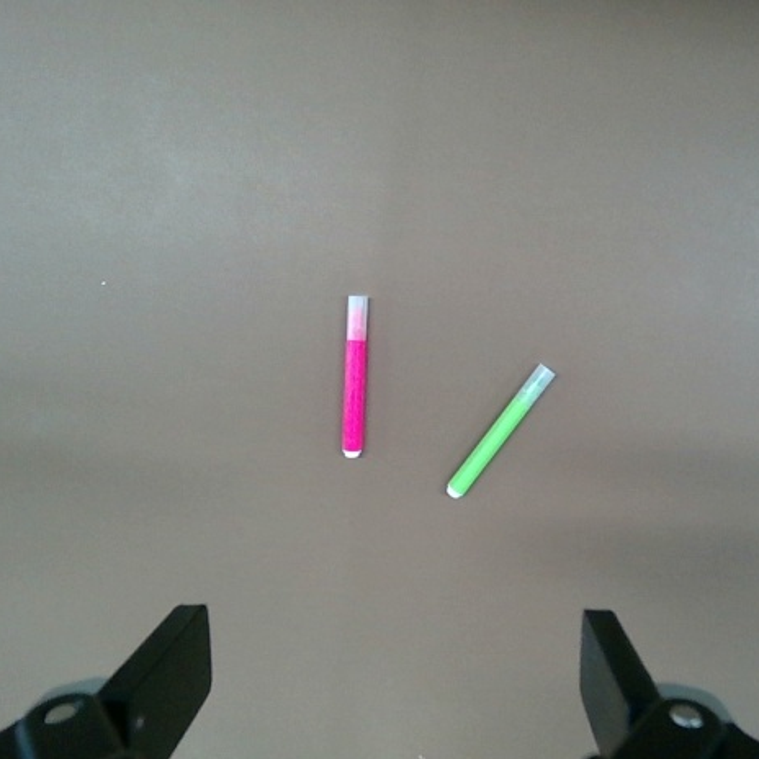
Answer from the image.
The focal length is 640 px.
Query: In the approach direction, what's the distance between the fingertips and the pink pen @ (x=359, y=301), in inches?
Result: 14.2 in
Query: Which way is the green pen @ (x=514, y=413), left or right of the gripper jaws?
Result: right
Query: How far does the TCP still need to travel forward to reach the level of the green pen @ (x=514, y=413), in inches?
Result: 14.0 in
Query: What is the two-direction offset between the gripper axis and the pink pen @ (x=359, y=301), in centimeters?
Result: 5.4 cm left, 9.4 cm up
